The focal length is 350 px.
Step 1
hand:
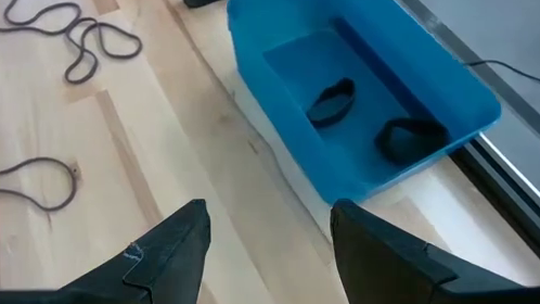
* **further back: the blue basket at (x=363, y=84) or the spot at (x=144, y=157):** the blue basket at (x=363, y=84)
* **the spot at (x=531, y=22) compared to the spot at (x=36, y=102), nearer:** the spot at (x=36, y=102)
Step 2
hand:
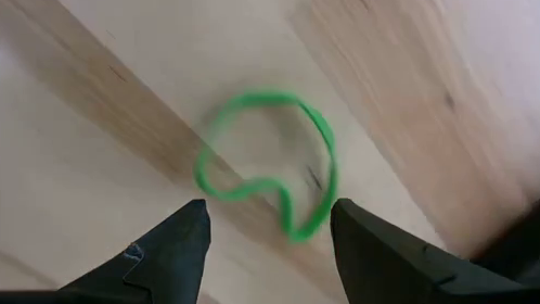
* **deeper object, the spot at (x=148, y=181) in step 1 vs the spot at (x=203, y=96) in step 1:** the spot at (x=203, y=96) in step 1
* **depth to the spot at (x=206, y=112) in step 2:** 112 mm
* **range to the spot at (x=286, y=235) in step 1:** 257 mm
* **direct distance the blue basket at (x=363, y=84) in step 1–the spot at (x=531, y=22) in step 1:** 1809 mm
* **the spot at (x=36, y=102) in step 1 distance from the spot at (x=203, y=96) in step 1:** 146 mm
